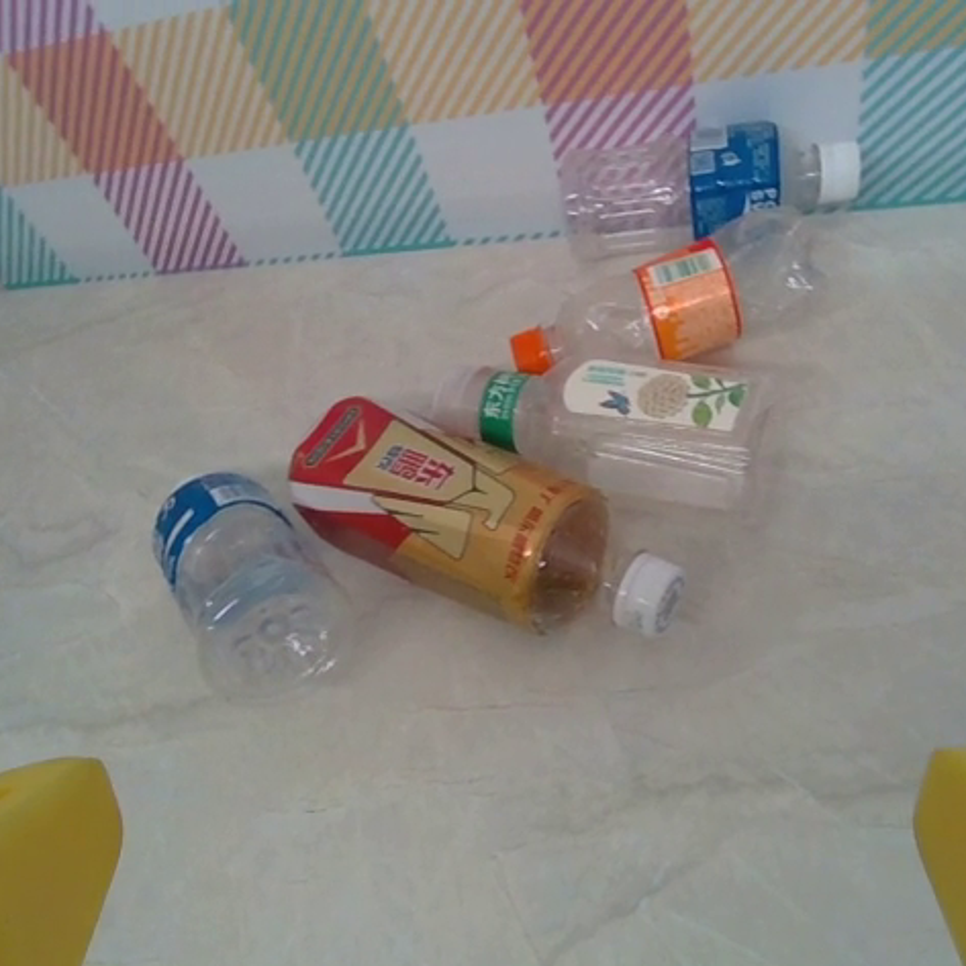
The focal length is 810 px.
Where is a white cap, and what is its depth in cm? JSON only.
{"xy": [648, 593], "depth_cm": 30.3}
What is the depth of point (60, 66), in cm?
52.1
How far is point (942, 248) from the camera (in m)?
0.430
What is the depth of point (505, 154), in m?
0.505
